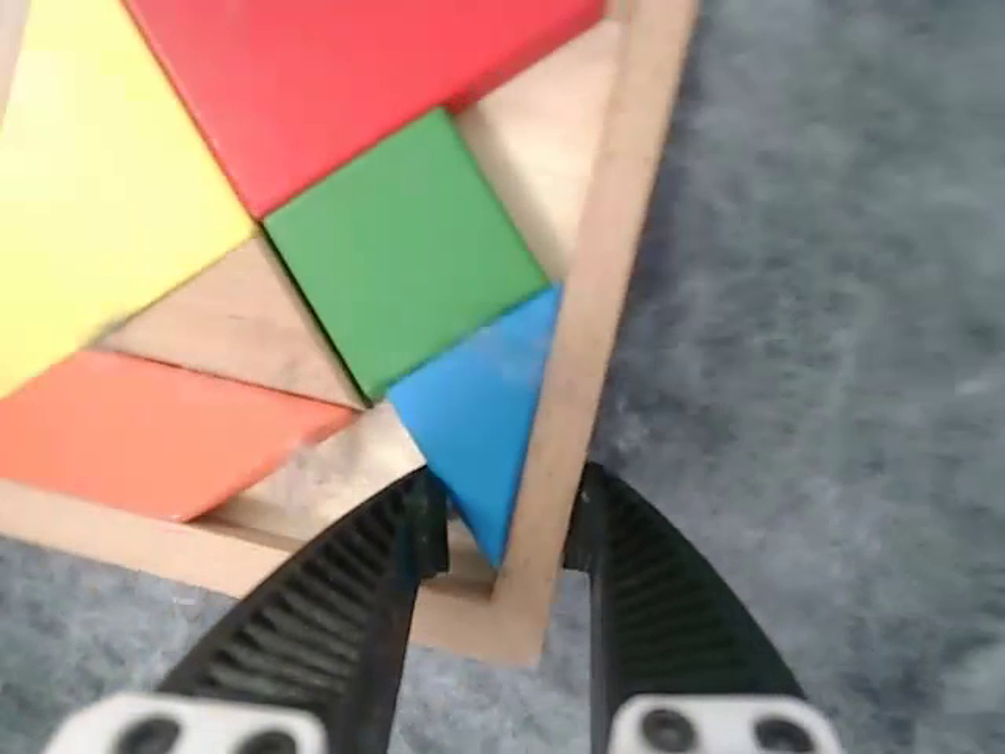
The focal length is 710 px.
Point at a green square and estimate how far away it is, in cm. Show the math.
Location: (405, 242)
Edges: (312, 310), (495, 198)
Span in the image = sqrt((495 - 312)^2 + (310 - 198)^2) = 215 px
Actual span ≈ 4.1 cm
Depth = focal length * actual span / span in the image = 710 * 4.1 / 215 = 13.5 cm
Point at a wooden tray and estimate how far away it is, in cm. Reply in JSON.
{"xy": [621, 253], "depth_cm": 12.8}
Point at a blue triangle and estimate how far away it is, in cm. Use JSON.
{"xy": [479, 412], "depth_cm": 13.6}
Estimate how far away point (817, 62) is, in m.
0.135
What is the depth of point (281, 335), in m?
0.141
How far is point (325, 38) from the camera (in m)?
0.132
